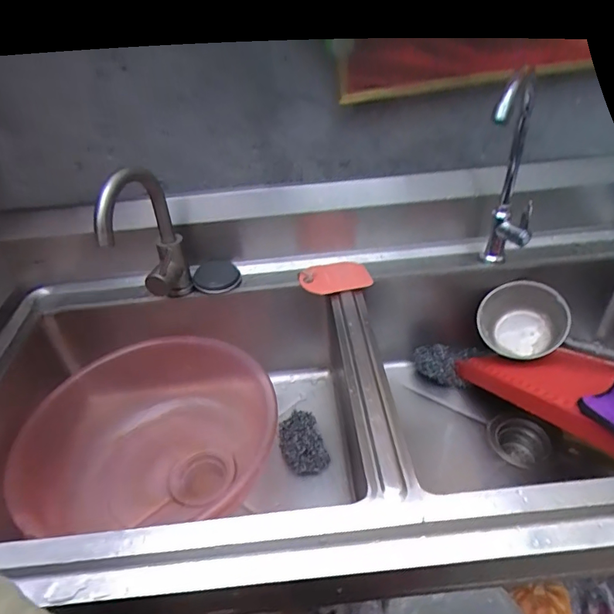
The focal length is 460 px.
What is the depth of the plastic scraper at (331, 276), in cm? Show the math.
Edges: (299, 284), (369, 272)
Real size: about 12.3 cm
Size in pixels = sqrt((369 - 299)^2 + (284 - 272)^2) = 71 px
Depth = focal length * real size / size in pixels = 460 * 12.3 / 71 = 79.7 cm
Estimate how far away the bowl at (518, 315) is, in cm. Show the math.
Edges: (475, 320), (571, 320)
Real size: about 17.5 cm
Size in pixels = 571 - 475 = 96 px
Depth = focal length * real size / size in pixels = 460 * 17.5 / 96 = 83.9 cm
